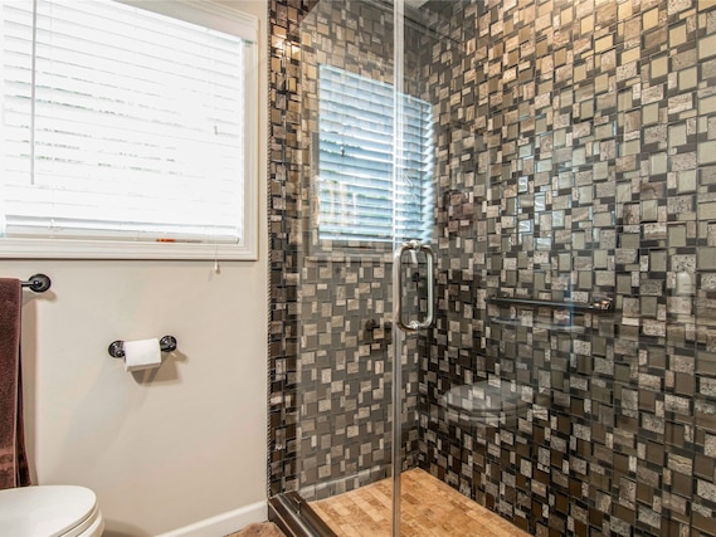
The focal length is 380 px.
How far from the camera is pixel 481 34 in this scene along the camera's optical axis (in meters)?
1.85

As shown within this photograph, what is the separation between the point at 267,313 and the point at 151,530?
3.19ft

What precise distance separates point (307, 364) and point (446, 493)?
96 centimetres

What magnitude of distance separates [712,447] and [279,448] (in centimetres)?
164

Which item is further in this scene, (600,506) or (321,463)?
(321,463)

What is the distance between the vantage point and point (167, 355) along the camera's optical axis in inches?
63.0

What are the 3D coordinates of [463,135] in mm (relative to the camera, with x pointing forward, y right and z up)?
(1922, 529, 668)

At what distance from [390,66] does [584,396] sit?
5.46ft

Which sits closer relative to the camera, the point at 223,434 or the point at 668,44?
the point at 668,44

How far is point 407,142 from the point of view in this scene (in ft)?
6.13

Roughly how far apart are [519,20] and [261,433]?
7.29 feet

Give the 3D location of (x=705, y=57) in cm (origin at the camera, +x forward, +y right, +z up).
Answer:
(117, 107, 65)

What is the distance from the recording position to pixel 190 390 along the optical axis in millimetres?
1647

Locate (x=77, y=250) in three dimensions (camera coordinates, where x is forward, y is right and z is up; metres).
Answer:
(1.41, -1.02, 0.06)

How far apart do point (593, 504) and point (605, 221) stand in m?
1.08

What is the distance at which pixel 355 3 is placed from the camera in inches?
71.1

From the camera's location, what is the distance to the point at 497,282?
1814 millimetres

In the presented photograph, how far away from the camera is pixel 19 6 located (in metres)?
1.33

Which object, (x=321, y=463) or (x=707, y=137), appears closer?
(x=707, y=137)

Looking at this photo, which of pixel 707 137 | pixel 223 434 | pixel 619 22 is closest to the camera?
pixel 707 137

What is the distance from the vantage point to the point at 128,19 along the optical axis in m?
1.51

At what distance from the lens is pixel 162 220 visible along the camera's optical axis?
1.59m

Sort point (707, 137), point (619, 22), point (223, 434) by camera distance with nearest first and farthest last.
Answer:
1. point (707, 137)
2. point (619, 22)
3. point (223, 434)
